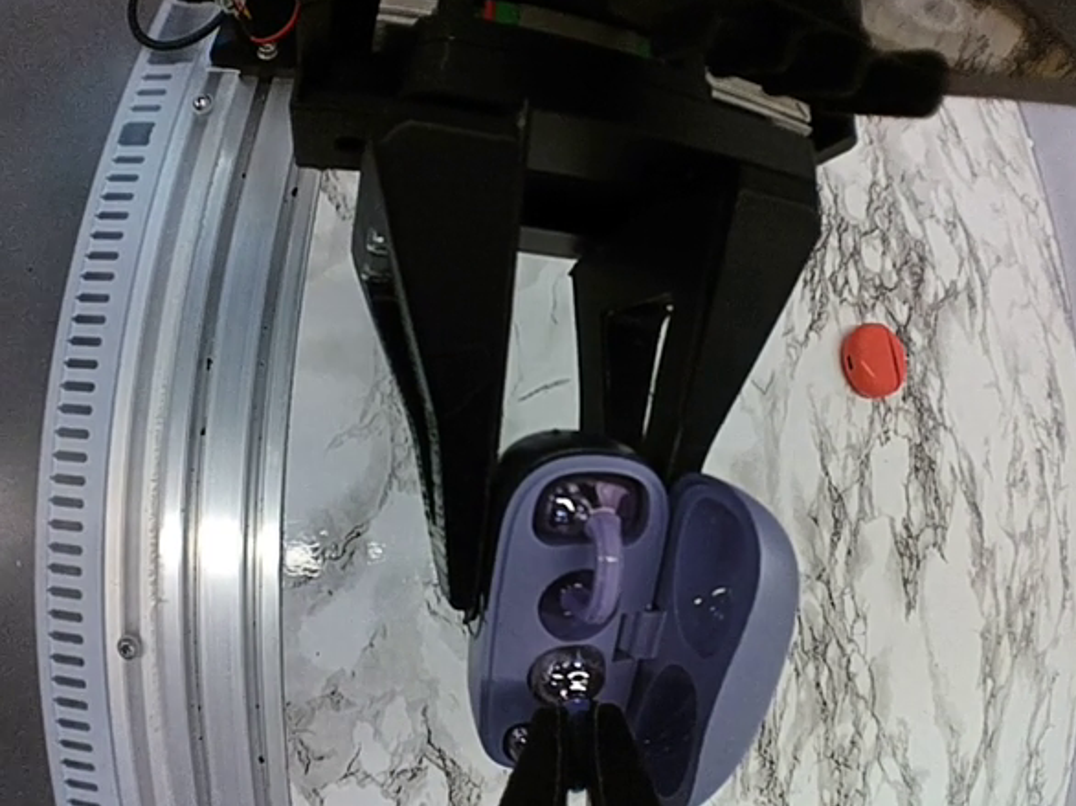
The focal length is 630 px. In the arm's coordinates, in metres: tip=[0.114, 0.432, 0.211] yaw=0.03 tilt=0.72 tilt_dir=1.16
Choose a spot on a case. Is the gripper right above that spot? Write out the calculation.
Case: pixel (733, 601)
Going straight down, the gripper lands at: (426, 601)
Error right in the picture ~ 0.017 m
Error up in the picture ~ 0.023 m
Picture right, in the arm's axes = (cos(yaw), sin(yaw)) = (cos(0.03), sin(0.03)) = (1.000, 0.030)
Picture up, in the arm's axes = (-sin(yaw), cos(yaw)) = (-0.030, 1.000)
Move = error right * picture right + error up * picture up = 0.017 * (1.000, 0.030) + 0.023 * (-0.030, 1.000) = (0.016, 0.024) m
New position = tip + move = (0.114, 0.432) + (0.016, 0.024) = (0.130, 0.456) m
Length of the move = sqrt(0.016**2 + 0.024**2) = 0.029 m
Lined up (within 0.02 m)? 0.029 >= 0.02, so no
